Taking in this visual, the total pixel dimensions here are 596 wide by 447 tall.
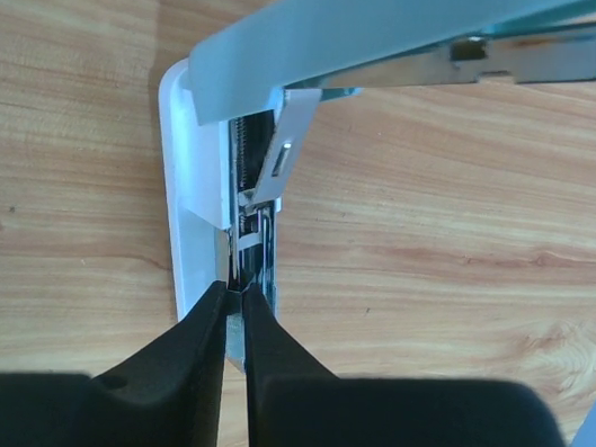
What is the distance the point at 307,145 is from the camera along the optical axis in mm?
174

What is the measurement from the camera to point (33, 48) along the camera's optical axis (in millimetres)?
122

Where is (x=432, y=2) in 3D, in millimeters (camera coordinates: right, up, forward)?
(19, 32, 73)

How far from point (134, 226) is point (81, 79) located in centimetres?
4.9

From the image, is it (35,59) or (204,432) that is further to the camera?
(35,59)

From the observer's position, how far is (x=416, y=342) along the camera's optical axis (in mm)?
253

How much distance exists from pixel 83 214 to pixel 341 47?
10.0 centimetres

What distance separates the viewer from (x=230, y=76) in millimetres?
108

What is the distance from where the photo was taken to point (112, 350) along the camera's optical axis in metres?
0.17

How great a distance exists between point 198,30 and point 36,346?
0.381 feet

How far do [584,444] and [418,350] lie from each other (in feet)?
0.85

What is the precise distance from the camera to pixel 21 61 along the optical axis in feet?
0.40

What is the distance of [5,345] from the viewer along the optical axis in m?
0.15

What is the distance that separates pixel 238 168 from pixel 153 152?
0.04 metres

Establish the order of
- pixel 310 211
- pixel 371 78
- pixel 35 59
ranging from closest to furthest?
1. pixel 371 78
2. pixel 35 59
3. pixel 310 211

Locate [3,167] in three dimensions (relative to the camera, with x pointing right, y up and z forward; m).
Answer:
(-0.083, 0.016, 0.130)

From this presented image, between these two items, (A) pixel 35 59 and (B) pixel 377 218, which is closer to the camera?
(A) pixel 35 59

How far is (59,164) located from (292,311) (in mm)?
110

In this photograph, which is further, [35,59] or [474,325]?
[474,325]

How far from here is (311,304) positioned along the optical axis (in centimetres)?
20.8

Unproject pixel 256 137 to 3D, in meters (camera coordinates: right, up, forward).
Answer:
(-0.010, 0.021, 0.118)

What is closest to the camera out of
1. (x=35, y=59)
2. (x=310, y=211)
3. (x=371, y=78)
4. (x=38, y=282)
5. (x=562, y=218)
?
(x=371, y=78)

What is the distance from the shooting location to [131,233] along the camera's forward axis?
0.16 m
